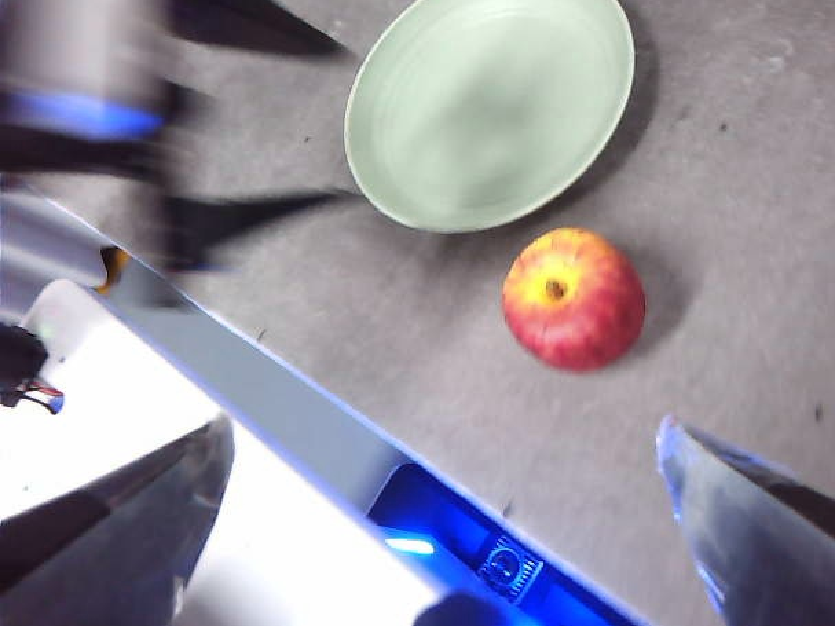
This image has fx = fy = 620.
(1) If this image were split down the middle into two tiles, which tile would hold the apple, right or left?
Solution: right
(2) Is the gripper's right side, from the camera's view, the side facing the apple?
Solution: yes
